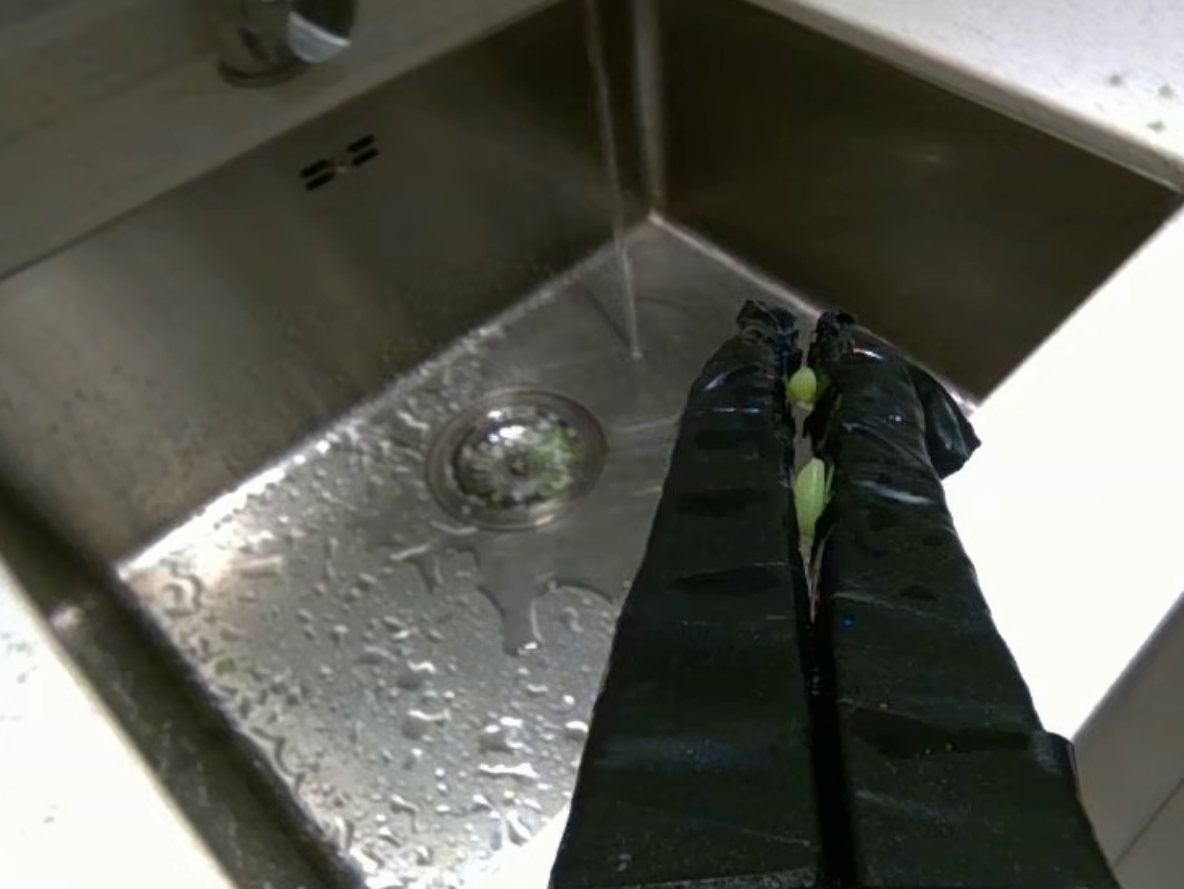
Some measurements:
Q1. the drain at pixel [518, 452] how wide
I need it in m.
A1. 0.111

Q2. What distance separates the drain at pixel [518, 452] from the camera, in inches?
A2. 26.5

